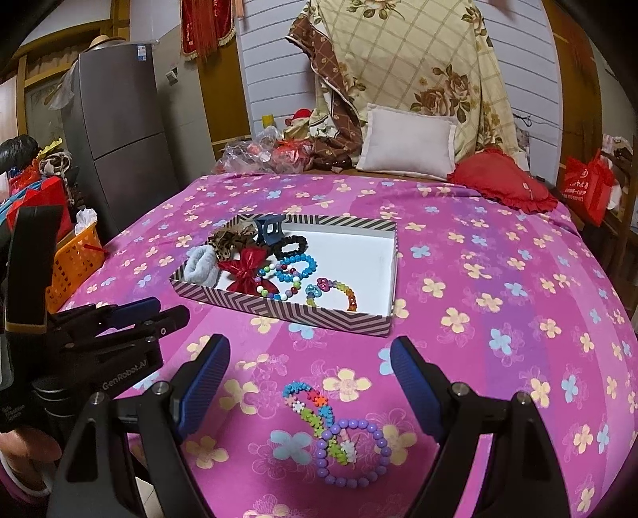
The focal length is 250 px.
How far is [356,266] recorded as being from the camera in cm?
37.2

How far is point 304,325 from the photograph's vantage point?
29.5cm

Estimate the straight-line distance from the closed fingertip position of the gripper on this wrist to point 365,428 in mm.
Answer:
126

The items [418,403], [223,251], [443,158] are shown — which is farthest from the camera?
[443,158]

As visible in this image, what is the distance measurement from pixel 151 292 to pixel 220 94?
1.39m

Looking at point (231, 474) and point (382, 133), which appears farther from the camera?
point (382, 133)

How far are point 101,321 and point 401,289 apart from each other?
0.35 meters

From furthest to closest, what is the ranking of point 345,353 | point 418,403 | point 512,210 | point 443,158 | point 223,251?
1. point 443,158
2. point 512,210
3. point 223,251
4. point 345,353
5. point 418,403

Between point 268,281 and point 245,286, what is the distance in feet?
0.11

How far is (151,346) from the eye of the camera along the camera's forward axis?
4.31 inches

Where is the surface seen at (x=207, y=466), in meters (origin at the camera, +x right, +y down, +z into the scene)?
(-0.093, 0.182, 0.160)

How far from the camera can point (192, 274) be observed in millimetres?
334

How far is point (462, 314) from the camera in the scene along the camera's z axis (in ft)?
0.88

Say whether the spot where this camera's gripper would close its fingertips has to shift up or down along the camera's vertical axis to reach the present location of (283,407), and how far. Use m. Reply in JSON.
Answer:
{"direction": "down", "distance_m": 0.094}

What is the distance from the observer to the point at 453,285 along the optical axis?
1.024ft

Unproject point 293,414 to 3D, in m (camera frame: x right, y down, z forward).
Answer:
(-0.014, 0.135, 0.204)

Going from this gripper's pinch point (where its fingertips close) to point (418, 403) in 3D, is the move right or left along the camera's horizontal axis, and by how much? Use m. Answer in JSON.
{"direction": "right", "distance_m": 0.043}

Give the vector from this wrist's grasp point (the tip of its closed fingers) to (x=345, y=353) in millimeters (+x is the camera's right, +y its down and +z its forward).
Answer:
(40, 52, 126)

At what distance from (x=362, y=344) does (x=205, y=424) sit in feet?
0.63

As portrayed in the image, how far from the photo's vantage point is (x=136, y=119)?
95.3cm

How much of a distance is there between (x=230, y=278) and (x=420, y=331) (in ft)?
0.96

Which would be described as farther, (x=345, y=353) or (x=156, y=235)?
(x=156, y=235)

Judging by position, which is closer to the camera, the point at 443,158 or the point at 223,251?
the point at 223,251

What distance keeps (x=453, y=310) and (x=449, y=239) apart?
0.636 ft

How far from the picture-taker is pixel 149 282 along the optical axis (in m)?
0.41

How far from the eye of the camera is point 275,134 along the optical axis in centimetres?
103.2

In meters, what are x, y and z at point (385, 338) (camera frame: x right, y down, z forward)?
(0.089, 0.075, 0.263)
